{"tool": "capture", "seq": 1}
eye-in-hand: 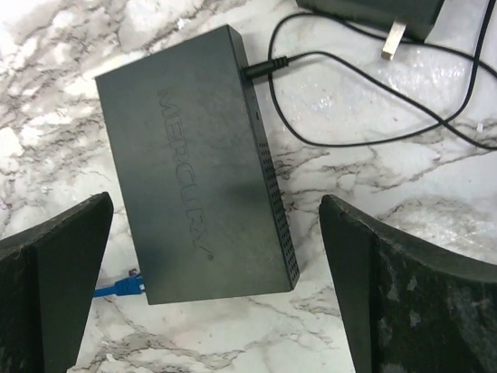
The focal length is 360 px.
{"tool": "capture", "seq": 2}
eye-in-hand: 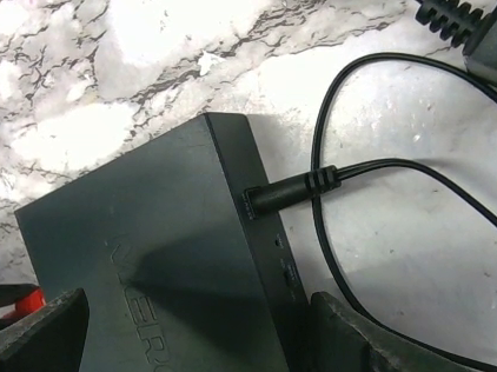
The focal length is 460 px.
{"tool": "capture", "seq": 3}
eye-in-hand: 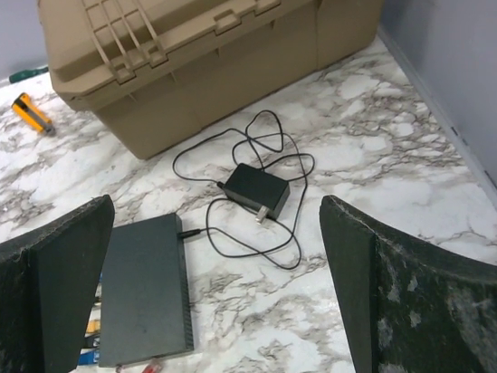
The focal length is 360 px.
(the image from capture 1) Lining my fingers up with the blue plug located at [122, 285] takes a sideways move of 71 mm left.
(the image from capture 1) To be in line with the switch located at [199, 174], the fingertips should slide 11 mm left.
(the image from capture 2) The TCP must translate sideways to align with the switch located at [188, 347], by 3 mm left.
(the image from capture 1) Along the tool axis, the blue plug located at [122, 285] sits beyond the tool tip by 14 mm.
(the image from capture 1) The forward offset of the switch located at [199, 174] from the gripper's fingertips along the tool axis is 51 mm.
